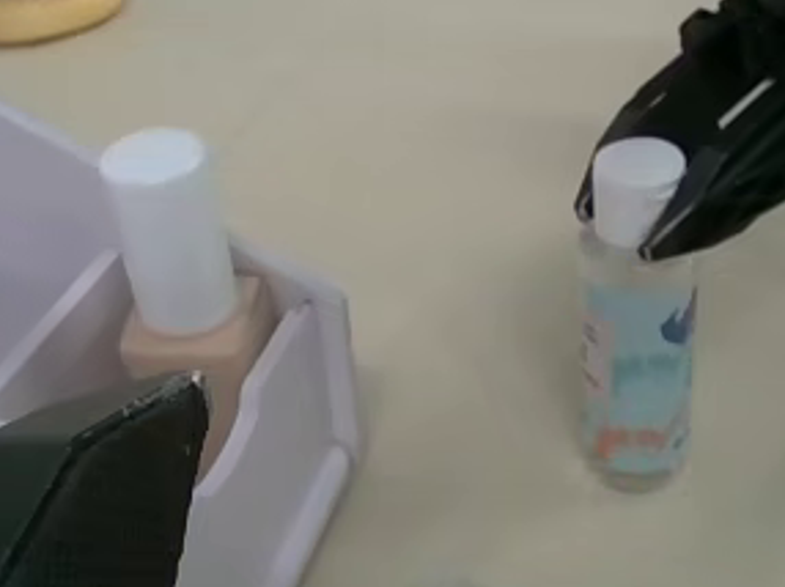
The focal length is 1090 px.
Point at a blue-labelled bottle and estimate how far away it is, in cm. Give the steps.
Position in the image: (640, 305)
Endpoints: (583, 314), (695, 314)
Size in pixels = 695 - 583 = 112 px
Physical size: about 3.0 cm
Depth = focal length * physical size / size in pixels = 1090 * 3.0 / 112 = 29.2 cm
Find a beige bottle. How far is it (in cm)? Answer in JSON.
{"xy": [201, 319], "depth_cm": 26.0}
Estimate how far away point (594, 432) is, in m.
0.321
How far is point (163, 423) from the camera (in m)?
0.092
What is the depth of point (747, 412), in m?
0.348
